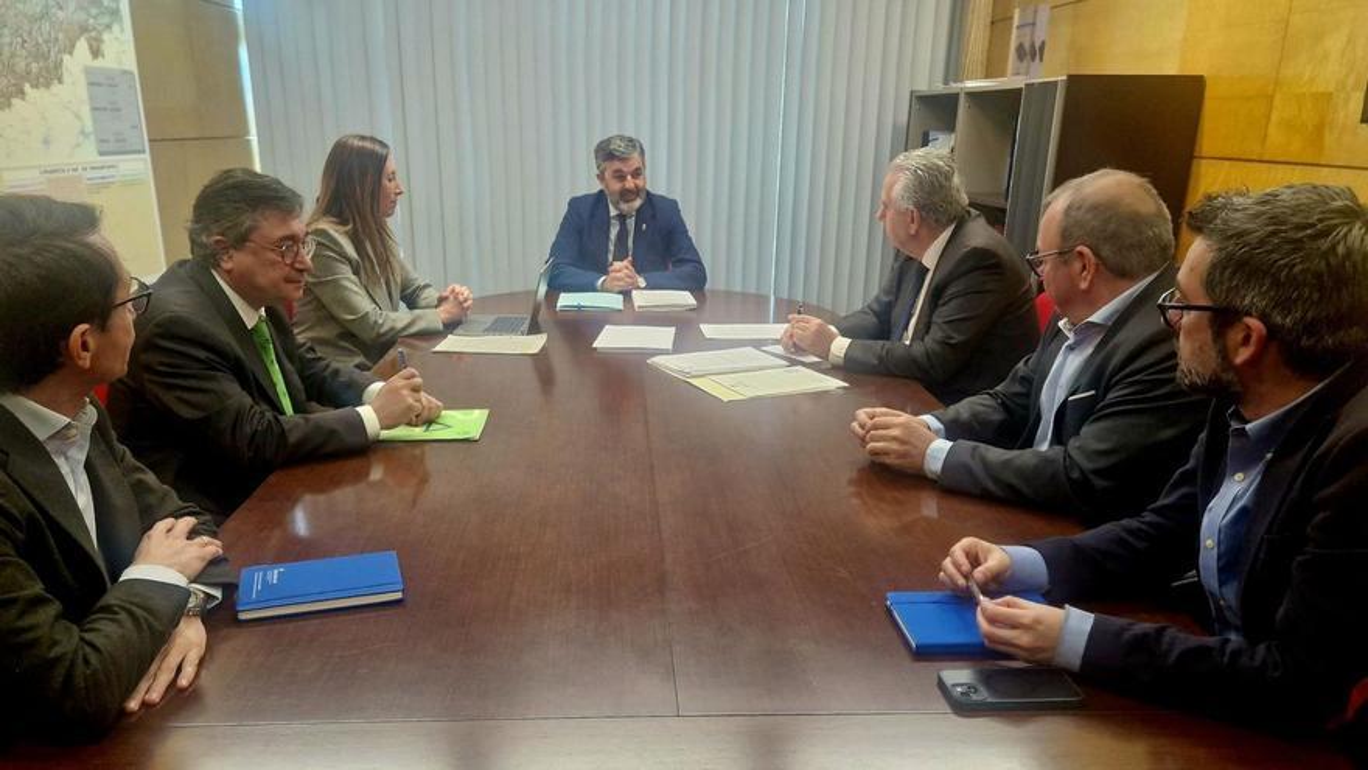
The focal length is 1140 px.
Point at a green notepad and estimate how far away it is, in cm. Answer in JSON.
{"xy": [442, 428], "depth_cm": 197.6}
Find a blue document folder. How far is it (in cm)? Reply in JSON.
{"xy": [319, 585], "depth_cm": 140.0}
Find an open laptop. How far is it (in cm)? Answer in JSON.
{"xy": [509, 321], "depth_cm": 289.2}
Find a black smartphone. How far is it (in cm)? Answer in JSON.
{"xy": [1009, 689], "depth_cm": 125.7}
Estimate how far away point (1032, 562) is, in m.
1.46
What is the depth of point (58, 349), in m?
1.32
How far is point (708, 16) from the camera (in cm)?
400.6
